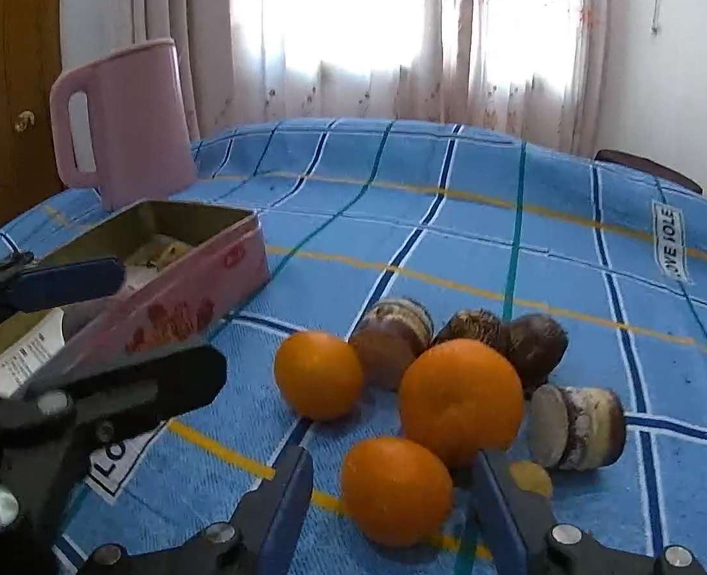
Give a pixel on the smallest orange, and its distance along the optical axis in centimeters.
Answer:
[318,375], 14.9 centimeters

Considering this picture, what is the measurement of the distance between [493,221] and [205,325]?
0.809 feet

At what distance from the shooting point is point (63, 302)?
140 millimetres

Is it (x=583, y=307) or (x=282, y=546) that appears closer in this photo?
(x=282, y=546)

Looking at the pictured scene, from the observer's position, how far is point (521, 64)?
5.026 ft

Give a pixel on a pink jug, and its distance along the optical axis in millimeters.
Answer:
(126,123), 405 millimeters

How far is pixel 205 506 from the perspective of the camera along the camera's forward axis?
12.4cm

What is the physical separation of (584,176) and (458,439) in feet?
1.08

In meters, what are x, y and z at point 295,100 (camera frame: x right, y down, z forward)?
(-0.185, -0.582, 1.125)

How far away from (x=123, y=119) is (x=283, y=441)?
1.491ft

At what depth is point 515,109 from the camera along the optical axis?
1618mm

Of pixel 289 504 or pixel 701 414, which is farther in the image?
pixel 701 414

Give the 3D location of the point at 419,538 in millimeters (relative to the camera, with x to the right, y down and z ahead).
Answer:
(19, 75, 100)

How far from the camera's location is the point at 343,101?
122.7 centimetres

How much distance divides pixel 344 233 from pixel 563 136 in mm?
2068

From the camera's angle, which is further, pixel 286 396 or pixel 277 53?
pixel 277 53

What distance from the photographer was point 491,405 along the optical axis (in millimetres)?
120

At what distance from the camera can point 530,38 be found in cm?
148.9

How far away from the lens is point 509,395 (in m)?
0.12
